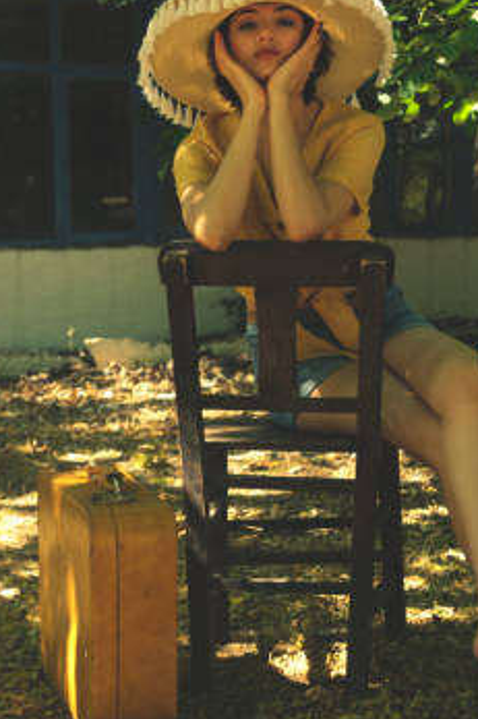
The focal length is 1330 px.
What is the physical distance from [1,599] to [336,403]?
177 centimetres

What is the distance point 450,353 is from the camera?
333cm

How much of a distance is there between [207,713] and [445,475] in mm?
862

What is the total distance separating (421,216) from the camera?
45.1 ft

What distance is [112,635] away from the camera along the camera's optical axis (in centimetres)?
314

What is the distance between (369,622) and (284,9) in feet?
5.36

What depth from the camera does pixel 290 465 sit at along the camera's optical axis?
6719 millimetres

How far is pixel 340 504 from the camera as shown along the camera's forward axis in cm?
591

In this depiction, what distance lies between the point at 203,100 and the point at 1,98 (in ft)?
27.7

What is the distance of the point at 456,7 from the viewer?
17.2 feet

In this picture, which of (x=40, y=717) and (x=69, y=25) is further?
(x=69, y=25)

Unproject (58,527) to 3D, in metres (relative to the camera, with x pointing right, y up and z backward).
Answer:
(-0.46, -0.43, -3.48)

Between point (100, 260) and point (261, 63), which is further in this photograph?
point (100, 260)

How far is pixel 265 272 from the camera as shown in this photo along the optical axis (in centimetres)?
327

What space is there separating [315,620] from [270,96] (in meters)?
1.68

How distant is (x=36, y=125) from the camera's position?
12.0 m

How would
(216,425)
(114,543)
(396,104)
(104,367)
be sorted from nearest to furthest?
(114,543)
(216,425)
(396,104)
(104,367)

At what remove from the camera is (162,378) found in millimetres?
10021

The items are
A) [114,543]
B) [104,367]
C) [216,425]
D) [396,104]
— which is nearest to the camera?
[114,543]

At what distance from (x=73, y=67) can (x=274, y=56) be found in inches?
334

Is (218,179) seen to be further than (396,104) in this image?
No

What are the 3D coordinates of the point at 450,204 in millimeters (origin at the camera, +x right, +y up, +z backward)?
(2196, 1615, -13799)

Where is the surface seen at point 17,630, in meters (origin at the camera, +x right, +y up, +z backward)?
(-0.69, -0.84, -4.20)
